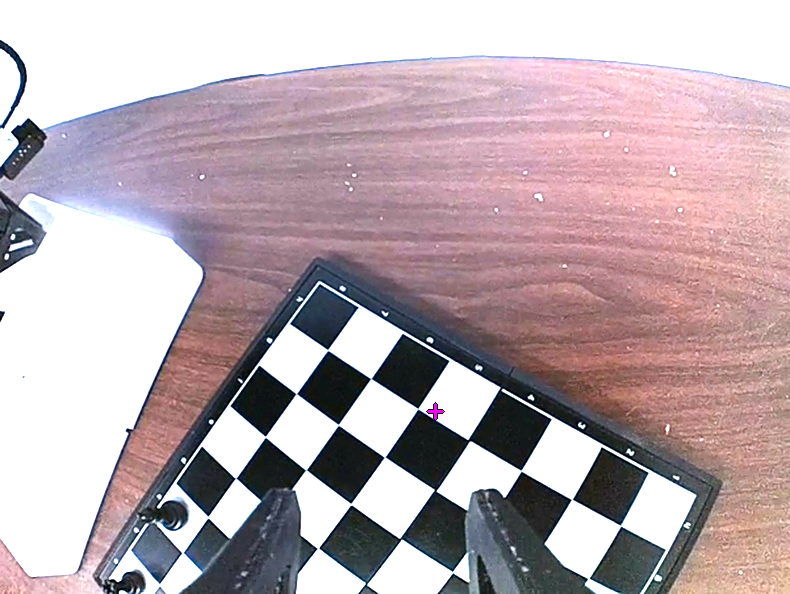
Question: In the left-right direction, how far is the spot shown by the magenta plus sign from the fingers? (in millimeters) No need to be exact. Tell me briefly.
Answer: Close to 29 mm right.

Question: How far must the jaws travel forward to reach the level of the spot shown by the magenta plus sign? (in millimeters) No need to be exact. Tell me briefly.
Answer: Roughly 119 mm ahead of the tips.

